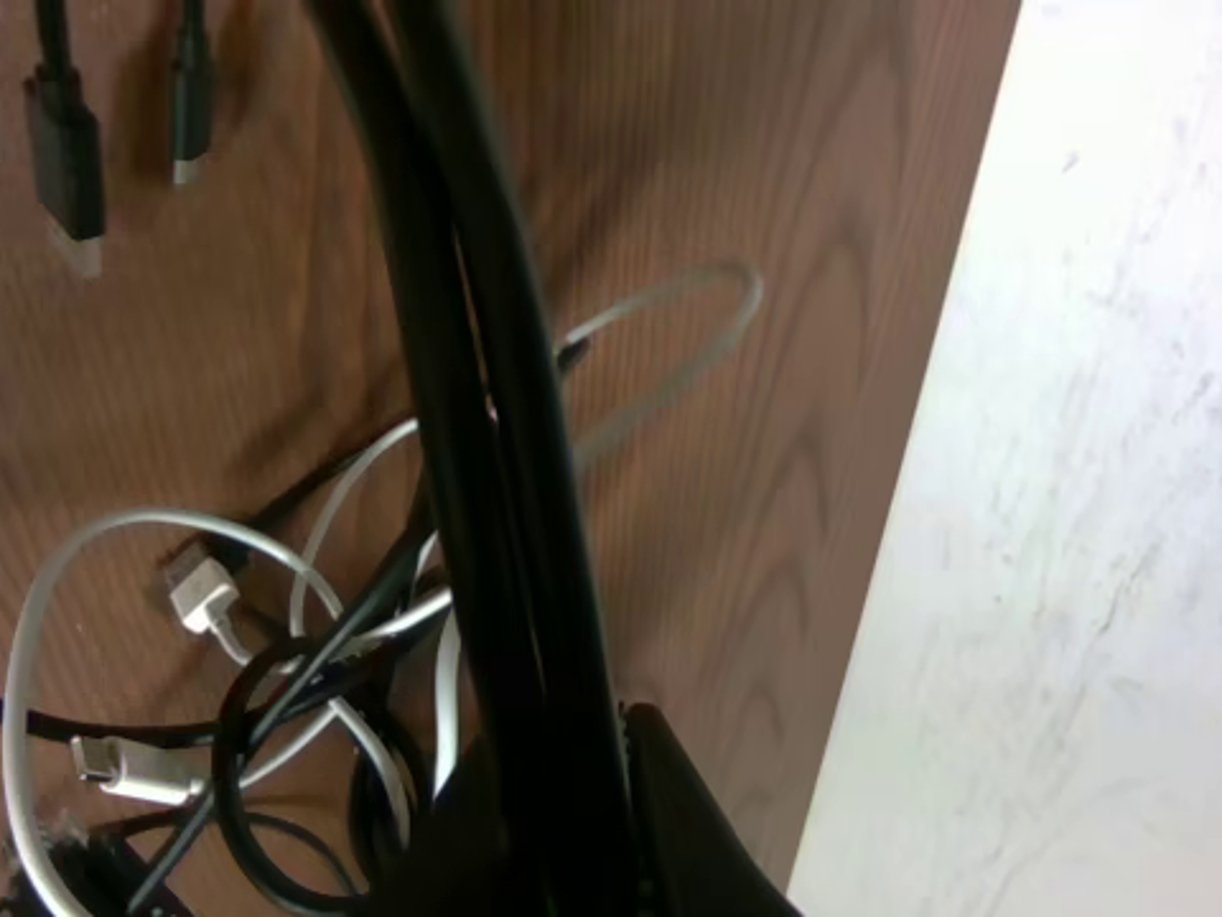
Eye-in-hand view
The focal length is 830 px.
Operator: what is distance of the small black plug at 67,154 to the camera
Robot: 19.0 cm
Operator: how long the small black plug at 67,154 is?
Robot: 4.7 cm
